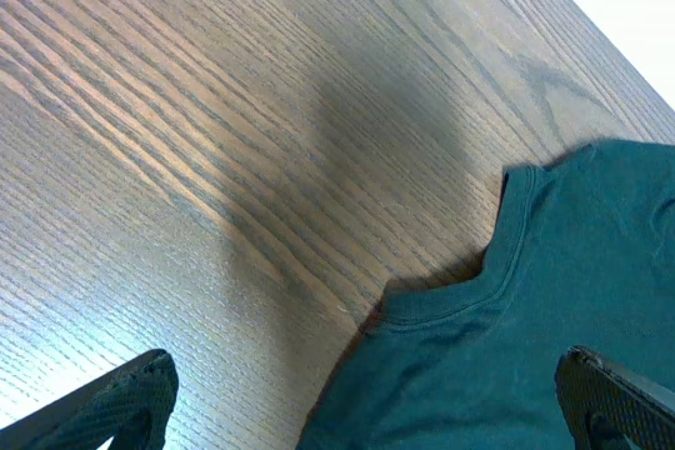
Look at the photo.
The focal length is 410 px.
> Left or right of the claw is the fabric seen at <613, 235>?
right
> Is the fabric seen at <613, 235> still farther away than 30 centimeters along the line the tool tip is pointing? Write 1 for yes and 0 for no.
0
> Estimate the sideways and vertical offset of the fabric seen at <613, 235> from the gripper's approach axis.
right 20.5 centimeters; down 8.4 centimeters
